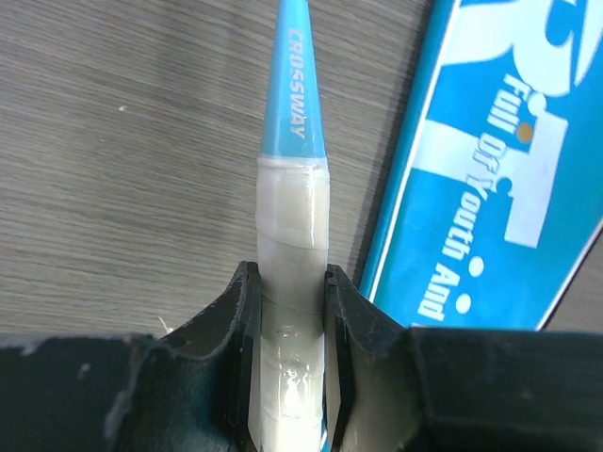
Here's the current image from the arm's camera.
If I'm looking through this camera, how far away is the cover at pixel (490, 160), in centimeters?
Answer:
About 22.1 centimeters
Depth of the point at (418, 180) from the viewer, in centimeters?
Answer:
About 21.1 centimeters
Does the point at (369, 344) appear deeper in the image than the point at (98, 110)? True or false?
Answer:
False
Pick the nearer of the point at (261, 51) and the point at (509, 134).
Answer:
The point at (261, 51)
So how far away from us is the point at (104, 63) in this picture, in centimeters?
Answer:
About 17.3 centimeters
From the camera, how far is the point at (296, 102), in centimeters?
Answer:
About 11.3 centimeters
